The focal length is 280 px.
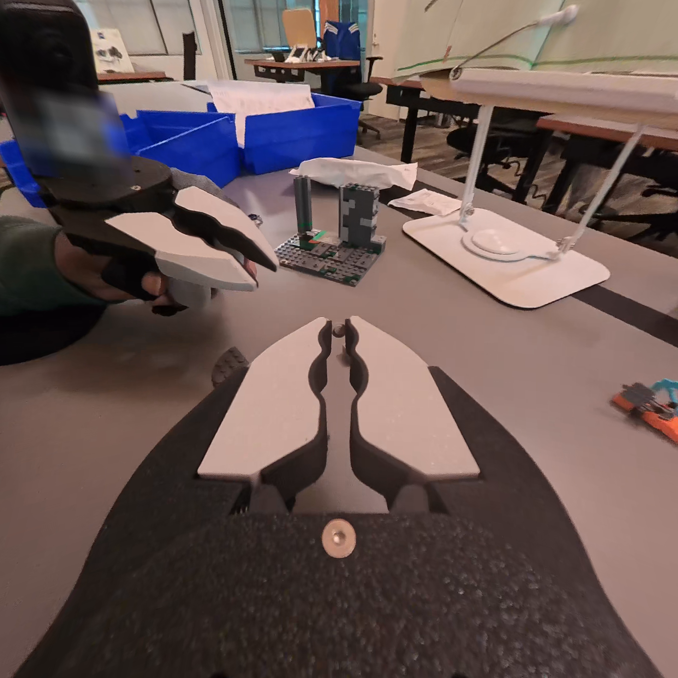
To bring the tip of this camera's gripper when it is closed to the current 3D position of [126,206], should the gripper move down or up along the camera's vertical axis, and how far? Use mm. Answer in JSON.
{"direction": "up", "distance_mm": 76}

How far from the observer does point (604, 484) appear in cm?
17.8

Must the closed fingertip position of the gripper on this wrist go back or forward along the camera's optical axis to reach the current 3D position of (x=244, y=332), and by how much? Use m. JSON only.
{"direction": "forward", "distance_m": 0.129}

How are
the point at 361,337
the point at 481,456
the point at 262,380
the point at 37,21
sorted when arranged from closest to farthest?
1. the point at 481,456
2. the point at 262,380
3. the point at 361,337
4. the point at 37,21

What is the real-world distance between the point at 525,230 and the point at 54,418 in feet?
1.849

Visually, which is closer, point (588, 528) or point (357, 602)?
point (357, 602)

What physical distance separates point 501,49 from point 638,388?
12.38 inches

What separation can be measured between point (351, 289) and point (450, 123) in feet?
18.379

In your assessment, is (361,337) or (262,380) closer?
(262,380)

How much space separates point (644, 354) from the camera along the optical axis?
25.3cm

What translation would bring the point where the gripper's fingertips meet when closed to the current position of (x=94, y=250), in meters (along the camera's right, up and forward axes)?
(-0.142, 0.043, 0.021)

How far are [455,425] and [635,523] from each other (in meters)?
0.185

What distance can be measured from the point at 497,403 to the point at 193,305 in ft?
0.779

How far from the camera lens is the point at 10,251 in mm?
213

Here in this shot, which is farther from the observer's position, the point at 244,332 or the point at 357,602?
the point at 244,332

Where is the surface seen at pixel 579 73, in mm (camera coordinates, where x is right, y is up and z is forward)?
(194, 214, 229)

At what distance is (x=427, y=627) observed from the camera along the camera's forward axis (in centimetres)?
4.0

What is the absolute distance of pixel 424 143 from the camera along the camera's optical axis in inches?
147.07

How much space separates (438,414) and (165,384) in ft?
0.750

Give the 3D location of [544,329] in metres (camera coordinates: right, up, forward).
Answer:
(0.199, 0.009, 0.275)

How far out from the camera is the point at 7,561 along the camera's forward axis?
0.497 ft

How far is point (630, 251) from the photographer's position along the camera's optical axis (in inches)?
14.89

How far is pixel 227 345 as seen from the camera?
0.262 m

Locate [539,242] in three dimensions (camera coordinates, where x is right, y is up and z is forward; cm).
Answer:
(27.1, 13.0, 38.5)

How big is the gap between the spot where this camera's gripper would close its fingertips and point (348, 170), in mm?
442

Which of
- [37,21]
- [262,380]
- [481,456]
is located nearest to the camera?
[481,456]

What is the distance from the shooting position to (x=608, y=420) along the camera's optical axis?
20.8cm
